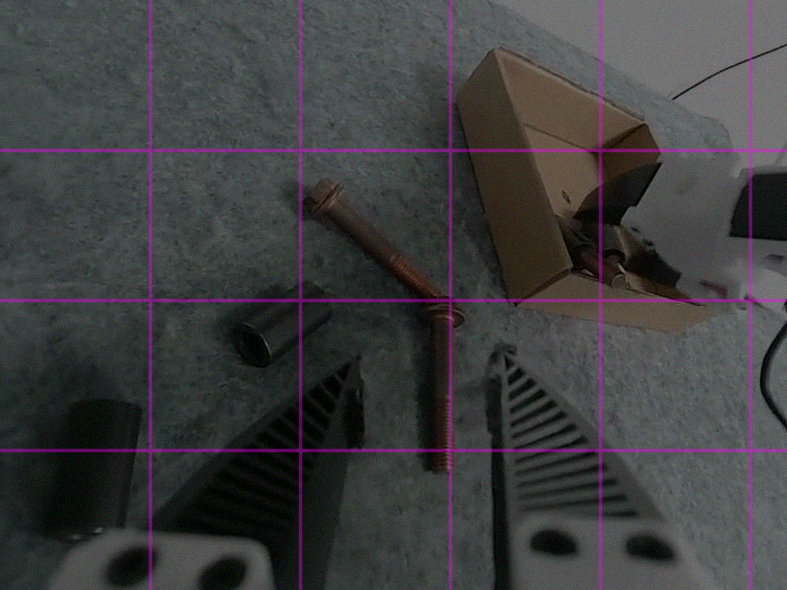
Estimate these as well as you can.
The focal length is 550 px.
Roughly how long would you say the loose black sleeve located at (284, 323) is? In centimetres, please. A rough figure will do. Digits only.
4
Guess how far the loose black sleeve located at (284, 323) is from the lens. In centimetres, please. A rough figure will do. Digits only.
19
